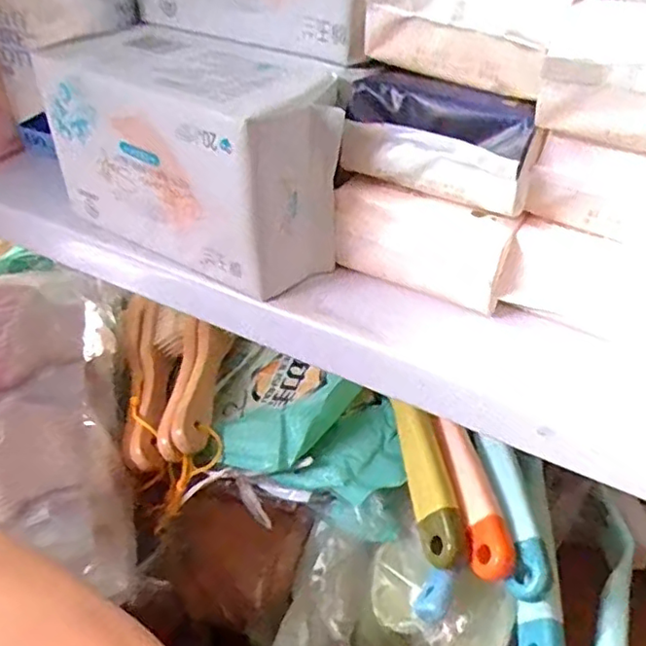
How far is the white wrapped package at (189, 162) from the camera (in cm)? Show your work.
Opposite edges: (45, 115), (344, 115)
Physical size ≈ 16.0 cm
Size in pixels = 344 − 45 = 299 px
Focal length ≈ 630 px
Distance = focal length × physical size / size in pixels = 630 × 16.0 / 299 = 33.7 cm
